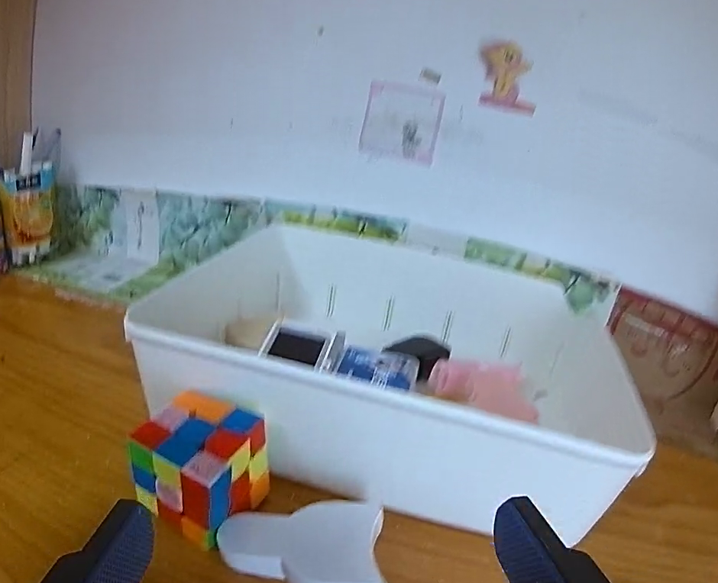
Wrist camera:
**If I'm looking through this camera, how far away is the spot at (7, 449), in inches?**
9.5 inches.

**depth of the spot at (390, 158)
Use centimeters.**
44.3 centimeters.

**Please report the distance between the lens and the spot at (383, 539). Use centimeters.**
23.3 centimeters.

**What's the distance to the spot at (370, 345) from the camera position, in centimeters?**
43.7 centimeters.

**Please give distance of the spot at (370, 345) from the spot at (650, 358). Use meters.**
0.290 meters.

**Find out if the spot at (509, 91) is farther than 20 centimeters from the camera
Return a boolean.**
True

